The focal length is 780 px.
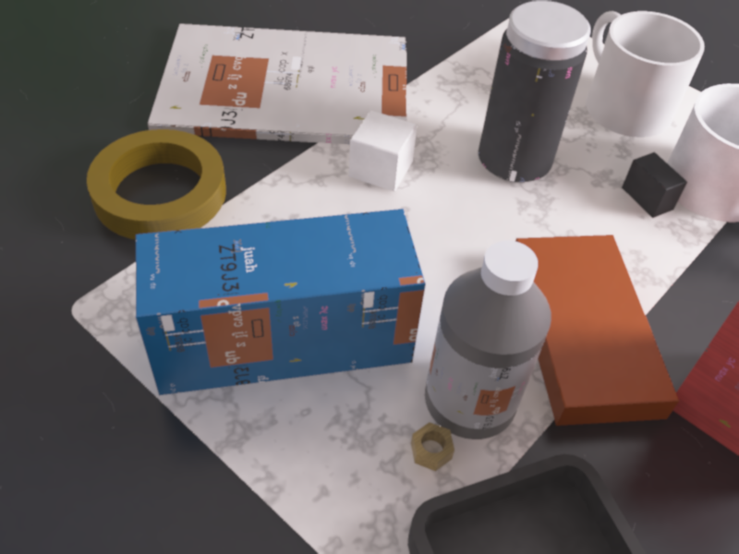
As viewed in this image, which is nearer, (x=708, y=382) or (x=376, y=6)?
(x=708, y=382)

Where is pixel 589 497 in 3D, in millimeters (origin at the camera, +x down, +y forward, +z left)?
(140, 496, -140)

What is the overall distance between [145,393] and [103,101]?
0.33 m

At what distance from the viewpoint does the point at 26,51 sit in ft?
2.58

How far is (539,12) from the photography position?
0.61 m

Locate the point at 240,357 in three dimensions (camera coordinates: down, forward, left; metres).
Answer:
(0.054, 0.524, 0.087)

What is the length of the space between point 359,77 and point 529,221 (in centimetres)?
23.2

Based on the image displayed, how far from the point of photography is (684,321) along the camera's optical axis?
609 mm

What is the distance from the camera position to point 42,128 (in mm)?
713

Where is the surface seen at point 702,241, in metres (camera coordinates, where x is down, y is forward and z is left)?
(-0.030, 0.664, -0.284)

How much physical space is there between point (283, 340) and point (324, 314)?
0.04 metres

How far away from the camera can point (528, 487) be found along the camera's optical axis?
0.51 m

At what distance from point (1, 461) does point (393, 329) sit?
27.0cm

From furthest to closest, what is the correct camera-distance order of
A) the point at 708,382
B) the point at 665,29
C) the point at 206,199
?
the point at 665,29 → the point at 206,199 → the point at 708,382

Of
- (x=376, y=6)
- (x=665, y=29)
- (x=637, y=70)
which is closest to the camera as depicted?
(x=637, y=70)

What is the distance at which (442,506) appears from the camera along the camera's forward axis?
475 mm

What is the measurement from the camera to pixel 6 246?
0.62 m

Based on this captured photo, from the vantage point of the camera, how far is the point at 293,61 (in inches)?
30.69

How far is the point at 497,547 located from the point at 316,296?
19.2 cm

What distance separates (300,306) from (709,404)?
11.19 inches

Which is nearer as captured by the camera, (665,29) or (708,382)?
(708,382)

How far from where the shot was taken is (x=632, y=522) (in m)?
0.50
